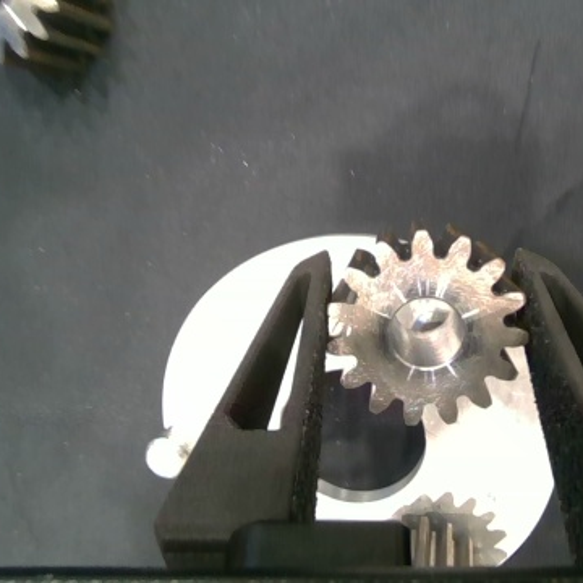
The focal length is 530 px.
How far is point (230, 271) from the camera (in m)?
0.181
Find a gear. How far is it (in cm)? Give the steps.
Pixel: (425, 344)
Edge pixels: (422, 230), (431, 403)
Size in pixels = √((431 - 422)² + (403 - 230)²) = 173 px
True size ≈ 3.7 cm
Distance = focal length × true size / size in pixels = 530 × 3.7 / 173 = 11.3 cm
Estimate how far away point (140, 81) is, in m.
0.171
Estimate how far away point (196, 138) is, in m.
0.172
